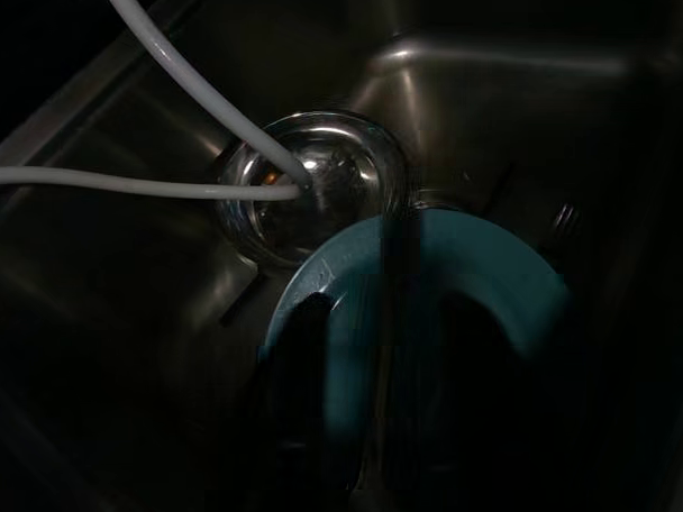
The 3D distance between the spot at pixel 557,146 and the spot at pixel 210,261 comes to 0.32 metres.
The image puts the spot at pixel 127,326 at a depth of 0.34 metres.
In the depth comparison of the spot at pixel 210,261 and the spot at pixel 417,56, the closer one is the spot at pixel 210,261.
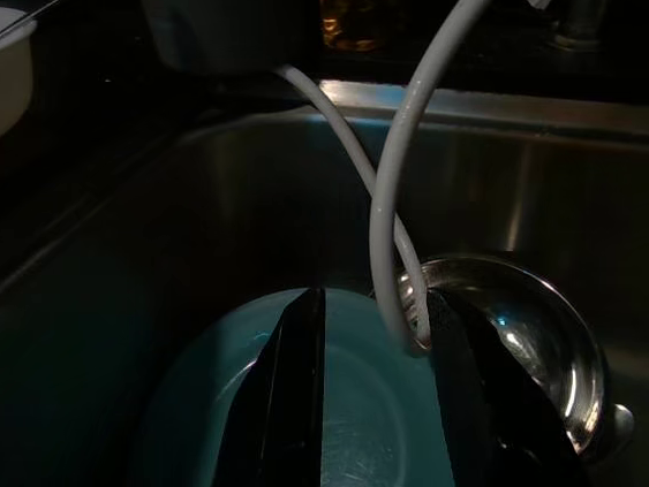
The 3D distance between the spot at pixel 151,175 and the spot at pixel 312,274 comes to 0.17 metres.
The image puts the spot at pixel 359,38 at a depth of 0.33 metres.
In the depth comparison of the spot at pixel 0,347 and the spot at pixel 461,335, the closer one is the spot at pixel 461,335.
